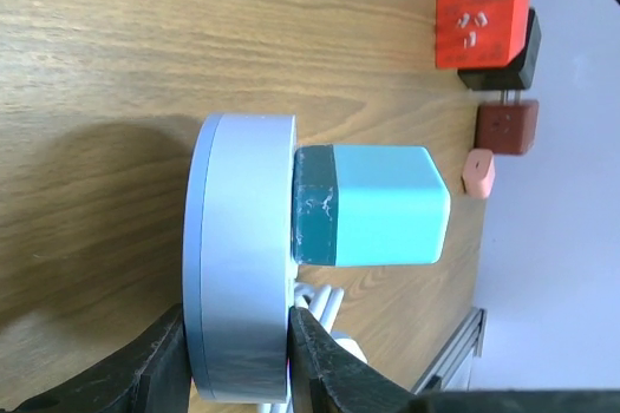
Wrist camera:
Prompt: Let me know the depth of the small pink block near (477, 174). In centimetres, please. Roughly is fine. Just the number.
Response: 53

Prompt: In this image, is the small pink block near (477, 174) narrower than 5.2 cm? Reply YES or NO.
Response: YES.

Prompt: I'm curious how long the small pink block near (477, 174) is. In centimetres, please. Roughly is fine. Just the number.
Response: 6

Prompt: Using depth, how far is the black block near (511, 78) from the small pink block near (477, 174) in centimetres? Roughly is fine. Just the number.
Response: 12

